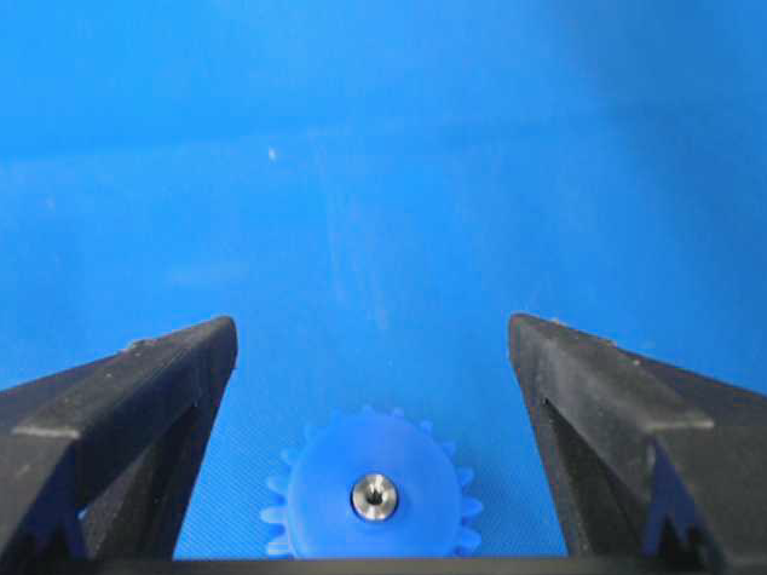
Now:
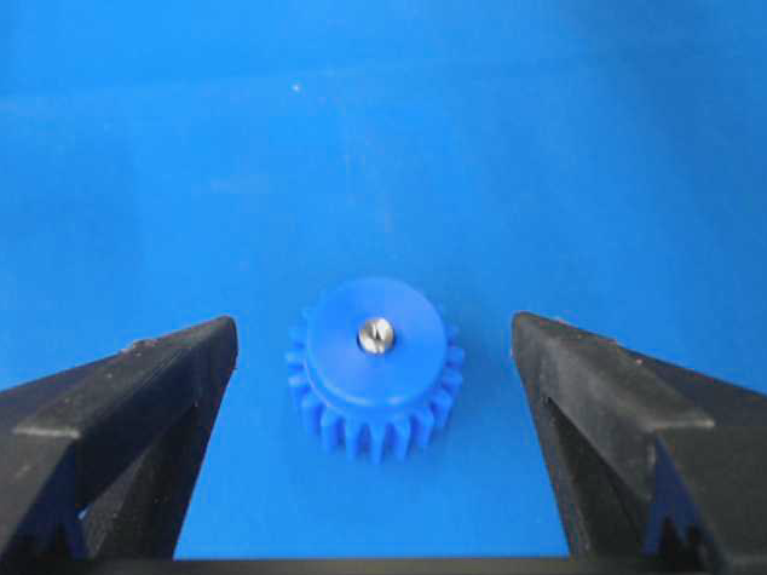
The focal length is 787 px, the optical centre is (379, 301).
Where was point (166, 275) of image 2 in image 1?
hidden
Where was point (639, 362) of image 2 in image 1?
on the gripper
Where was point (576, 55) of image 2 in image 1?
[590, 109]
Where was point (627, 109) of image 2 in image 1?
[651, 172]
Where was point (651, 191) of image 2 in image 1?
[684, 270]
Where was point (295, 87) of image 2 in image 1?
[272, 153]
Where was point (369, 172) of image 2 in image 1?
[359, 253]
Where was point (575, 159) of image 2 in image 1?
[595, 232]
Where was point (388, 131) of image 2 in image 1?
[380, 203]
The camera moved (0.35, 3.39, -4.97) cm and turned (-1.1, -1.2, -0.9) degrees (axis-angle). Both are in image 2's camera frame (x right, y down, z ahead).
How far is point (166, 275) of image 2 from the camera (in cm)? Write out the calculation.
Same point in image 1: hidden, so can't triangulate
Depth by eye ≈ 32.8 cm
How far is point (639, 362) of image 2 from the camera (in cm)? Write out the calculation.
Same point in image 1: it moves with the camera, so can't triangulate
Depth by eye ≈ 11.1 cm
